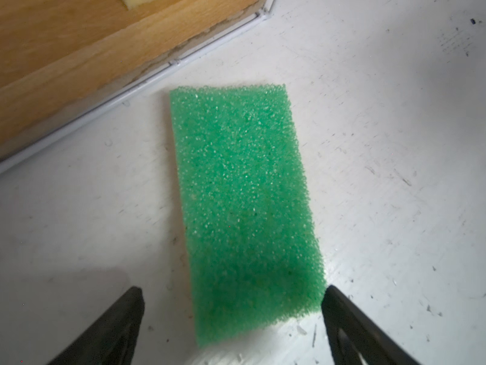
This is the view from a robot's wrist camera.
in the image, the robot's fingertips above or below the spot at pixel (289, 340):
Above.
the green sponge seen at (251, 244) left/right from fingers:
Right: 1.2 cm.
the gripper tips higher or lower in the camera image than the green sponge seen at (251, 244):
Lower.
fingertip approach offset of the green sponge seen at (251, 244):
2.2 cm.
